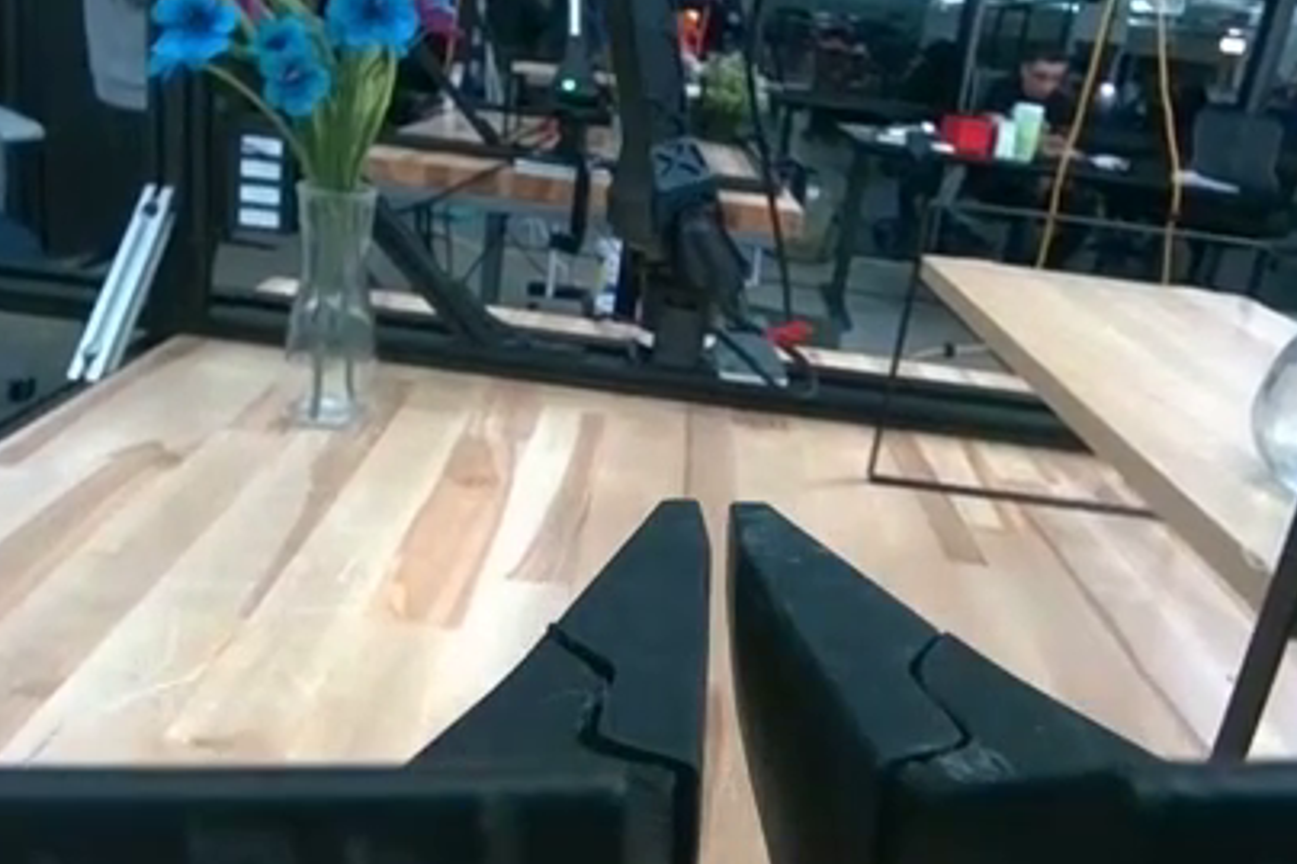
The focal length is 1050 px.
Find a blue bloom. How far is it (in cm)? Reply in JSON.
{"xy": [370, 11], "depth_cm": 46.5}
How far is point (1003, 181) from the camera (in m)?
4.53
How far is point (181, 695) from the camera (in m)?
0.39
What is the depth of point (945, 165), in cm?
450.1
